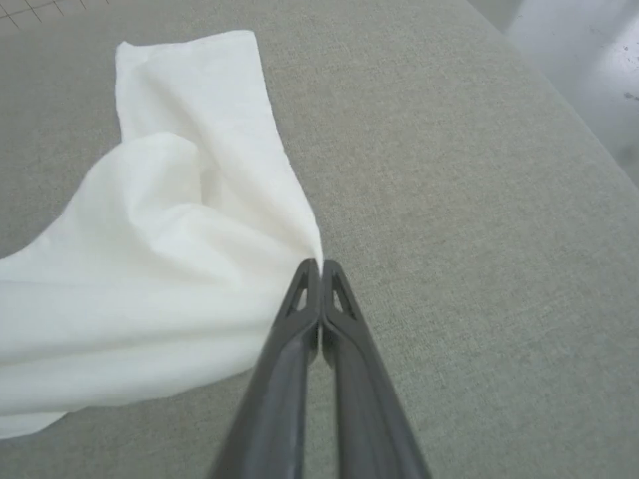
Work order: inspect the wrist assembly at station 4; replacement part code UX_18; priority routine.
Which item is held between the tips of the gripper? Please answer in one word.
Cloth
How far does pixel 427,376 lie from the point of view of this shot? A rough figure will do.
16 centimeters
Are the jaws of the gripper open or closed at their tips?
The jaws are closed at their tips.
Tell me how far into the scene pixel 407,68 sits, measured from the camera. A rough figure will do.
25 centimeters
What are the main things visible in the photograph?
White cloth, dark gripper, grey surface
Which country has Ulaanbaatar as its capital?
Mongolia
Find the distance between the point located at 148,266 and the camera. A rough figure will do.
16 centimeters
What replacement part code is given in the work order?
UX_18
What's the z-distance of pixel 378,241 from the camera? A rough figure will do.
19 centimeters
